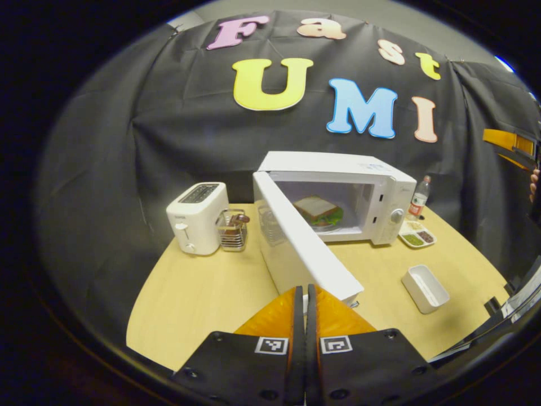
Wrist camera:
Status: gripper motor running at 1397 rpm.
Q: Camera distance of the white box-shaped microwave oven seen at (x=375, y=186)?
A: 44.0 centimeters
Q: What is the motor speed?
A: 1397 rpm
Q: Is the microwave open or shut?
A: The microwave is open.
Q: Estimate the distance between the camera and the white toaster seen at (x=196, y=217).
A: 47.1 centimeters
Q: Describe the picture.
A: A gripper faces a wooden table holding a toaster, a microwave with a sandwich in it, a bottle and small dishes, in front of a black curtain with colourful letters.
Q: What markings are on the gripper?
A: Black and white square tags
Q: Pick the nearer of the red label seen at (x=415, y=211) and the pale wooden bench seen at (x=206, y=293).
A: the pale wooden bench
